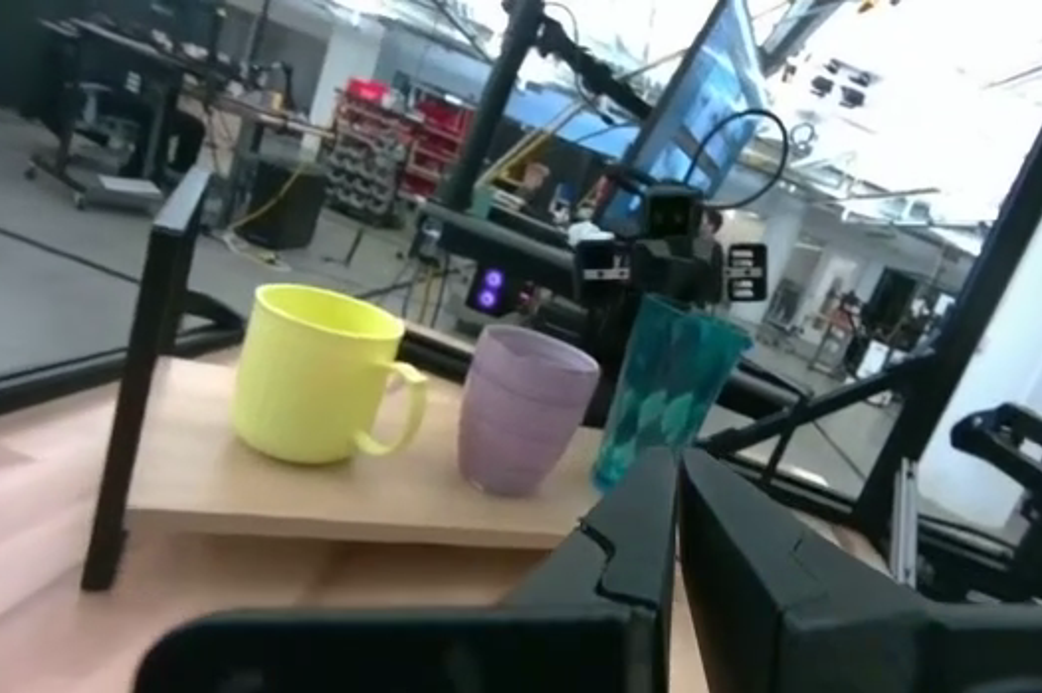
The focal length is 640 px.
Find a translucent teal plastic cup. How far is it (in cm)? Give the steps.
Location: (684, 349)
Edge pixels: (616, 388), (703, 419)
Span in pixels = √((703 - 616)² + (419 - 388)²) = 92 px
Real span ≈ 7.5 cm
Depth = focal length × real span / span in pixels = 640 × 7.5 / 92 = 52.2 cm
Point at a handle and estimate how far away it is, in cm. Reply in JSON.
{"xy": [411, 426], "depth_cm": 38.0}
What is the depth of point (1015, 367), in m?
3.815
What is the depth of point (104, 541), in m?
0.287
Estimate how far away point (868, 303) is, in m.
4.846
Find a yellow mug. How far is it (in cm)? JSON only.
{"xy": [319, 365], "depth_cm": 35.8}
